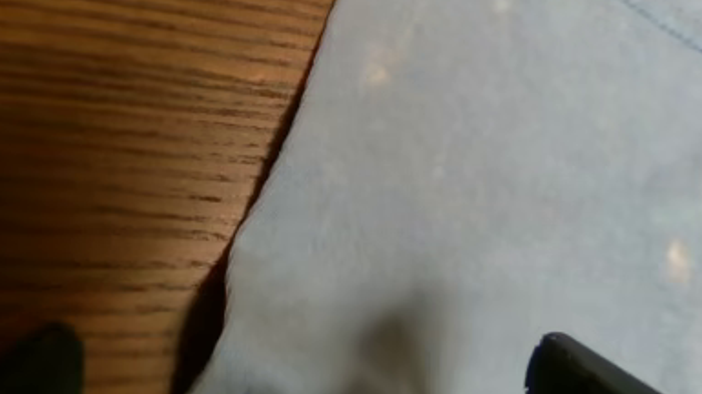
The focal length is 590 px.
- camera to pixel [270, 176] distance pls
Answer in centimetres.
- 11.7 centimetres.
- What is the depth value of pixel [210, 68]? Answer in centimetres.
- 11.4 centimetres.
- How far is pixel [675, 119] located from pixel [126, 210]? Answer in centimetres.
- 13.2 centimetres.
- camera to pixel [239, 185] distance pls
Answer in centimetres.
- 11.5 centimetres.
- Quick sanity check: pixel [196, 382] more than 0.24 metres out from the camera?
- No.
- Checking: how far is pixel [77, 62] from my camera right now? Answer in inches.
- 4.1 inches.
